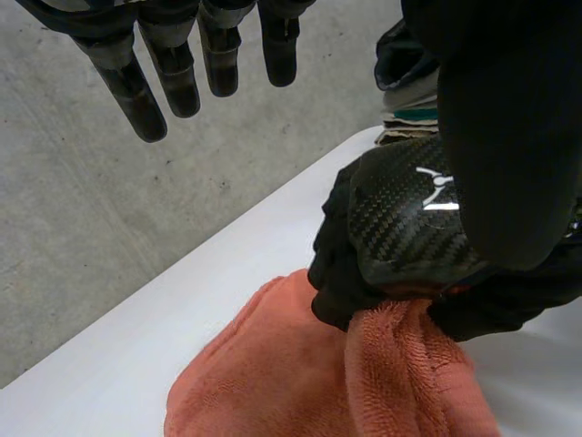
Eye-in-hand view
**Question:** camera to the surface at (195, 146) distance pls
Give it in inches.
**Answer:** 27.4 in.

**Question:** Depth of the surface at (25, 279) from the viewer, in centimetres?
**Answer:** 53.8 cm.

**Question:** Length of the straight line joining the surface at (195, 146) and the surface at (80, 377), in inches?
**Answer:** 17.0 in.

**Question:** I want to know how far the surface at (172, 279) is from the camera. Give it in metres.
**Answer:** 0.611 m.

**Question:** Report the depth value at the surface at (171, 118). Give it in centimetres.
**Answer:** 66.3 cm.

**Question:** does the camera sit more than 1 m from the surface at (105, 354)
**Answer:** No.

